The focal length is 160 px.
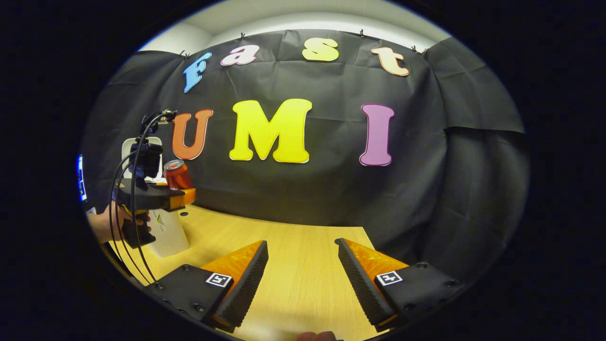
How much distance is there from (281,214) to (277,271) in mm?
352

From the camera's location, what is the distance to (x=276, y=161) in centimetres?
62.6

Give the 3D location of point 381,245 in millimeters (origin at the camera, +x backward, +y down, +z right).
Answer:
(-704, 454, 448)

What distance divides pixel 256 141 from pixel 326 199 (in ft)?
1.39

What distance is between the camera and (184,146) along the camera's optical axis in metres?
0.64

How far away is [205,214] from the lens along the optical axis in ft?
2.28

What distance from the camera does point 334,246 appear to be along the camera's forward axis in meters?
0.56

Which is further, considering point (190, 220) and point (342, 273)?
point (190, 220)

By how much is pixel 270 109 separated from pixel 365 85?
0.47 metres

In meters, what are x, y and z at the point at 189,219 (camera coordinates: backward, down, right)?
(-0.599, 0.267, -0.606)

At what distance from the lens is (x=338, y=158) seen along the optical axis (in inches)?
23.74

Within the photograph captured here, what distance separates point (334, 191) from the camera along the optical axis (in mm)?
652

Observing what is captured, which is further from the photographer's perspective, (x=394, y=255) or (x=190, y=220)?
(x=394, y=255)

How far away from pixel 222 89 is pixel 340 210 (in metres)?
0.93

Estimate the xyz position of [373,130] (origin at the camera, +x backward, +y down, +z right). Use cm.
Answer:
(-56.3, -21.4, 29.3)

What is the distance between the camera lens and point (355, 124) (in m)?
0.57

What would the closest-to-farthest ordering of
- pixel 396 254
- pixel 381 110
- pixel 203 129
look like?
pixel 381 110
pixel 203 129
pixel 396 254

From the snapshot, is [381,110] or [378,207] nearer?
[381,110]

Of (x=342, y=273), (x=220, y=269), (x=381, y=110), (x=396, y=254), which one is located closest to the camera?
(x=220, y=269)

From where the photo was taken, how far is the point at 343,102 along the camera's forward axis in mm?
571

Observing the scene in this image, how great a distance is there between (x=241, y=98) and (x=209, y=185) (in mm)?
514

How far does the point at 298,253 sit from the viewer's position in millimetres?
504

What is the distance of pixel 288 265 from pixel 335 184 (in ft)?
1.36
